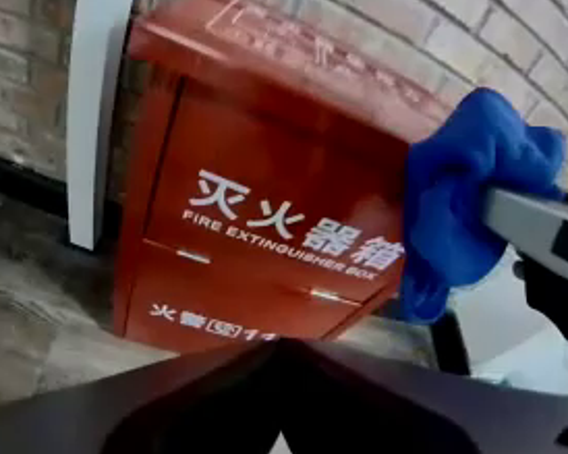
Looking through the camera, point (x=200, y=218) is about 295 mm away.
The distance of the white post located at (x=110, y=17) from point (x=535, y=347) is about 999 mm.
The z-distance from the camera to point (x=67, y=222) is 604 mm.
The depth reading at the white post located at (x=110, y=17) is 285 mm.
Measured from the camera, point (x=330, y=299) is 393 mm away.
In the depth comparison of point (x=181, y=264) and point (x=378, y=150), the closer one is point (x=378, y=150).
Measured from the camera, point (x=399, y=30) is 356 mm away.
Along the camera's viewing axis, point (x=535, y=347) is 604 mm out.
